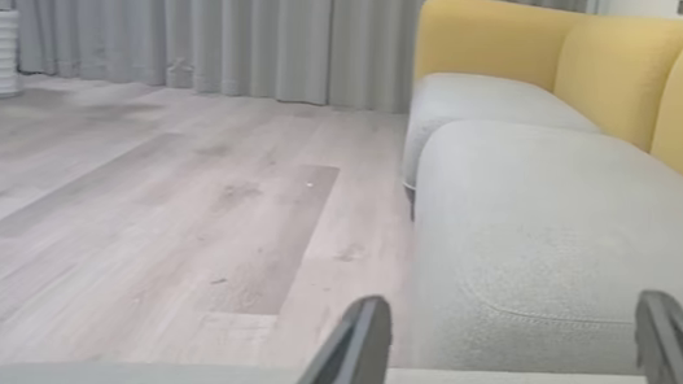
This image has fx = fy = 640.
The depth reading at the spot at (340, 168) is 2.5 meters.
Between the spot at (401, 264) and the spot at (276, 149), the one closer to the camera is the spot at (401, 264).
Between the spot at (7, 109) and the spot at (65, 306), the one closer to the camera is the spot at (65, 306).
